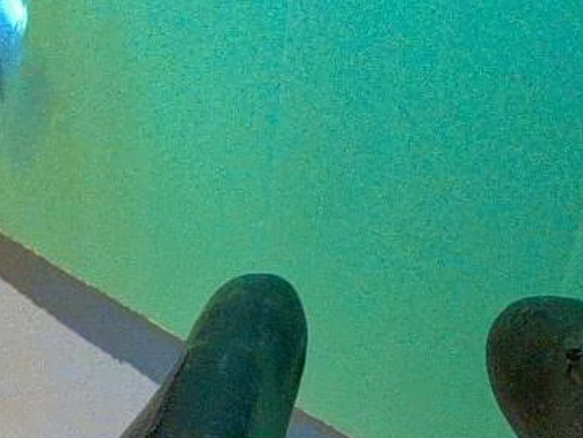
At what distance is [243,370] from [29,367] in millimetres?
458

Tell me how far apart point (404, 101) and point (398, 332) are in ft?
0.261

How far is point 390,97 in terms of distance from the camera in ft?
0.683

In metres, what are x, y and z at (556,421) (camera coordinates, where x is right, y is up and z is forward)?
(0.034, -0.026, 0.078)

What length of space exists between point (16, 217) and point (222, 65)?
0.210 m

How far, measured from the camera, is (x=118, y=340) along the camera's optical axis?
37.8 centimetres

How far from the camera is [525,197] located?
184 millimetres

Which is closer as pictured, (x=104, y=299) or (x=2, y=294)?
(x=104, y=299)

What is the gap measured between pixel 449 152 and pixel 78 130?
0.204 m

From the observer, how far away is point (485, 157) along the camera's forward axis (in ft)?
0.624

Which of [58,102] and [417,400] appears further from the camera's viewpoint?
[58,102]

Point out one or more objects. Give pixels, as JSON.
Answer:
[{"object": "grey strip", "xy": [159, 374]}]

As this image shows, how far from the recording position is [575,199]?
0.174m

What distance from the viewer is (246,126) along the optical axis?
0.832ft

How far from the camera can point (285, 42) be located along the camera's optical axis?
0.232 metres

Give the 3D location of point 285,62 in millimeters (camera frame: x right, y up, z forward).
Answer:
(-2, 55, 234)

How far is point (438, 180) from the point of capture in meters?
0.202
